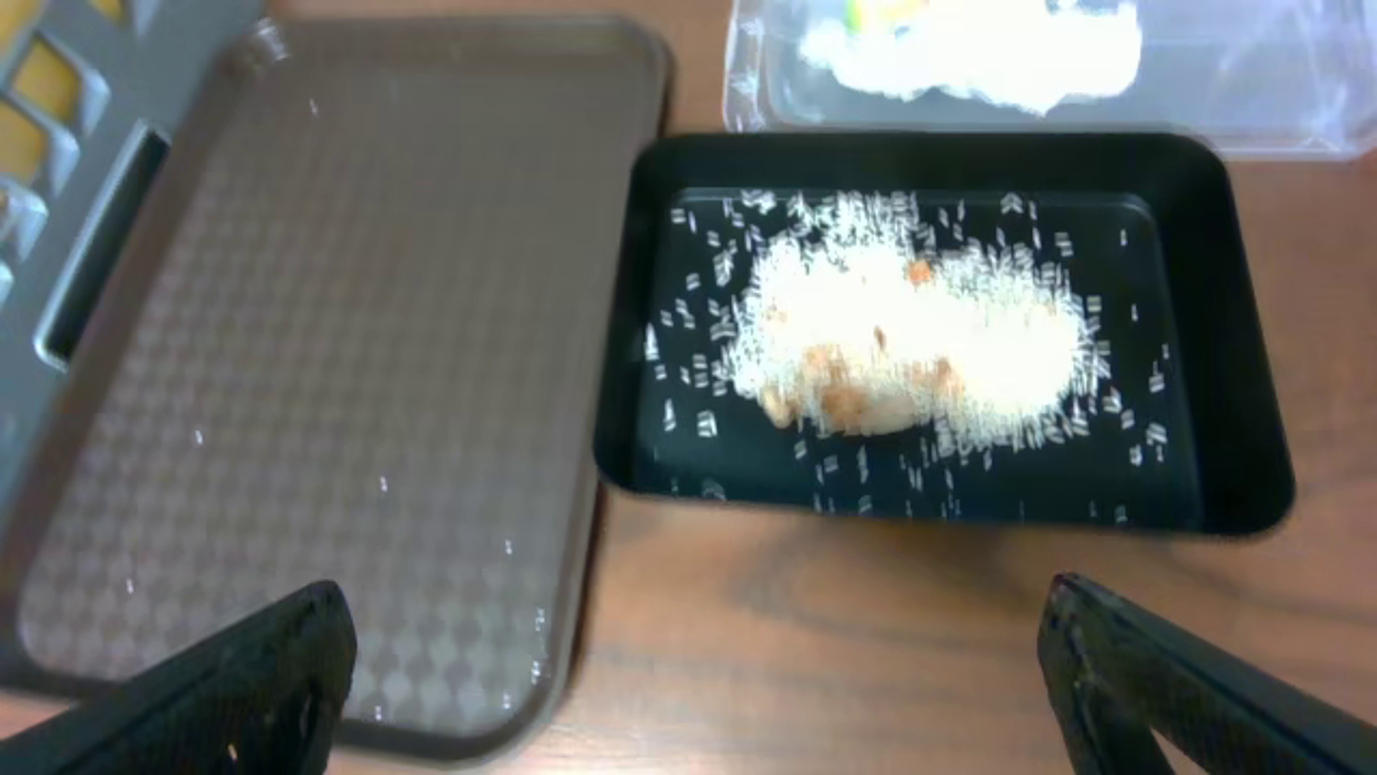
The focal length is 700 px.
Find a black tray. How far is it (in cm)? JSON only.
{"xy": [1130, 192], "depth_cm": 34.4}
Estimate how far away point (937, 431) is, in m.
0.319
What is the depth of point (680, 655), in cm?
30.1
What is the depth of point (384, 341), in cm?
37.1
